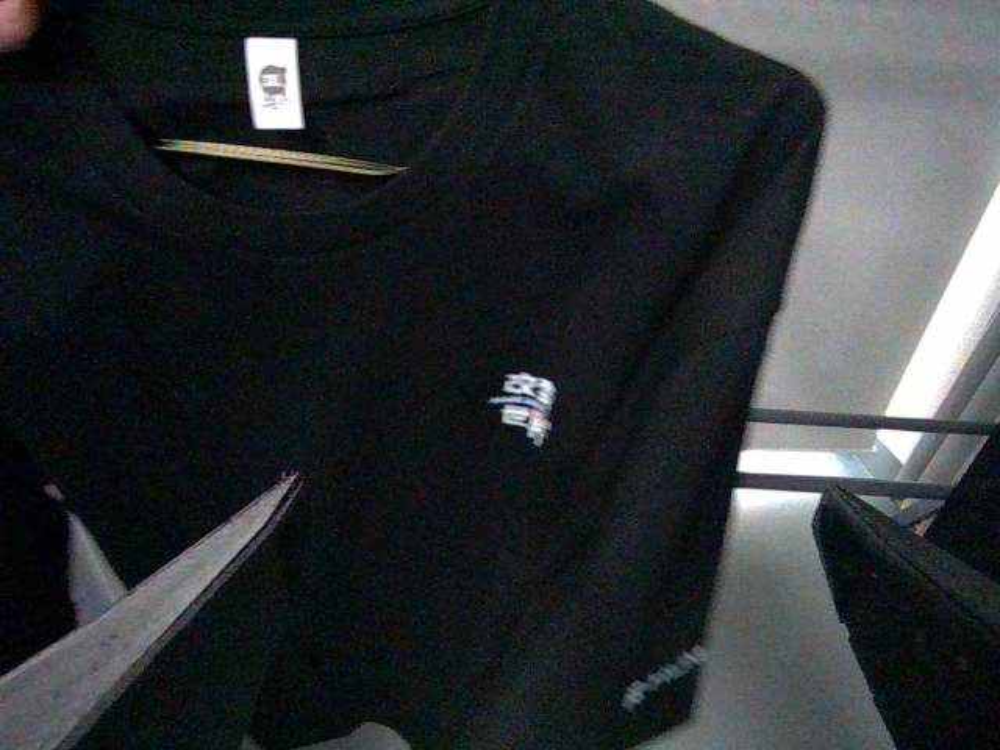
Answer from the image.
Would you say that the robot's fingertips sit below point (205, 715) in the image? no
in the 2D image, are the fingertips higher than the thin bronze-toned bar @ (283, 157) no
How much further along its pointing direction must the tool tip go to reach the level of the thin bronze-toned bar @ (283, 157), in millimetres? 159 millimetres
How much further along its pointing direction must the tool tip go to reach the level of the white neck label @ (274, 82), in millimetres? 161 millimetres
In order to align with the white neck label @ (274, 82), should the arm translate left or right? left
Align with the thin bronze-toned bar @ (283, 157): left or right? left
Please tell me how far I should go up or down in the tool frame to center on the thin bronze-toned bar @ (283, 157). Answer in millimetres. 25 millimetres up
